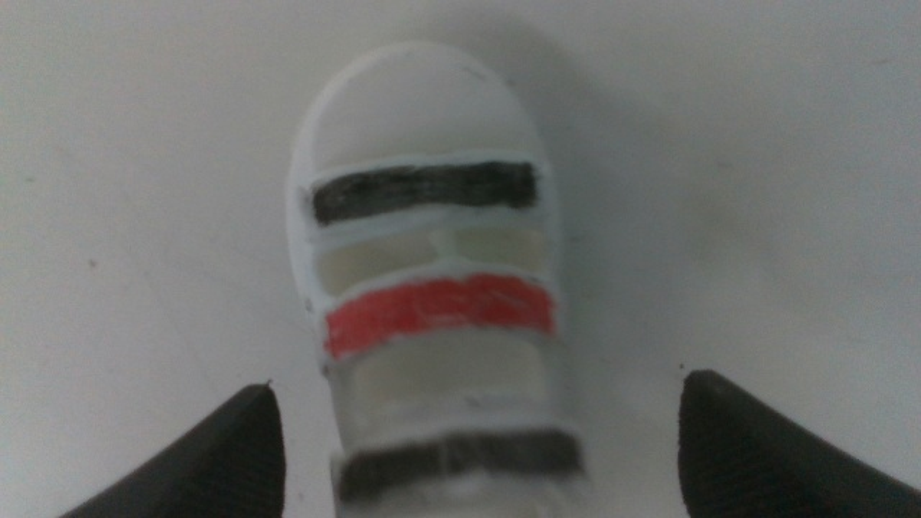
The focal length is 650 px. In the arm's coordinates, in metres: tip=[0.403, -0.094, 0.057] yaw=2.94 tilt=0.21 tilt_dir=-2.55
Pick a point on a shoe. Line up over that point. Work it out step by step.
Shoe: pixel (429, 259)
Where the gripper would land: (481, 429)
Offset right in the image ≈ -0.007 m
Offset up in the image ≈ 0.030 m
Image right, in the arm's axes = (cos(yaw), sin(yaw)) = (cos(2.94), sin(2.94)) = (-0.980, 0.200)
Image up, in the arm's axes = (-sin(yaw), cos(yaw)) = (-0.200, -0.980)
Move = offset right × image right + offset up × image up = -0.007 × (-0.980, 0.200) + 0.030 × (-0.200, -0.980) = (0.001, -0.031) m
Goal = tip + move = (0.403, -0.094) + (0.001, -0.031) = (0.404, -0.125) m
Distance to move = √(0.001² + (-0.031)²) = 0.031 m
Lined up already (within 0.02 m)? 0.031 ≥ 0.02, so no
